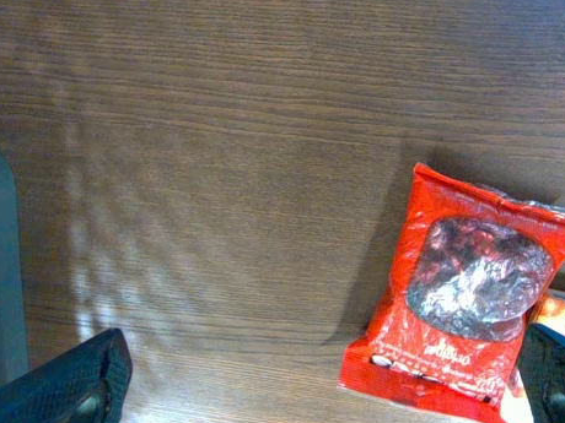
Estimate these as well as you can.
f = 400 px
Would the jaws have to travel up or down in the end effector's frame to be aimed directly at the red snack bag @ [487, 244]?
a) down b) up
a
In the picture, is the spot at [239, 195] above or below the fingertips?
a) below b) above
b
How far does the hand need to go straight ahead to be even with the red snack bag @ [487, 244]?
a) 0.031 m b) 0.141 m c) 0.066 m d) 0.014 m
b
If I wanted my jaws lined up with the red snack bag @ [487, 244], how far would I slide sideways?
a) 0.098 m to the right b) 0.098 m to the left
a
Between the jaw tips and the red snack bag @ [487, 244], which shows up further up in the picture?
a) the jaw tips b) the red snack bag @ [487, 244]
b
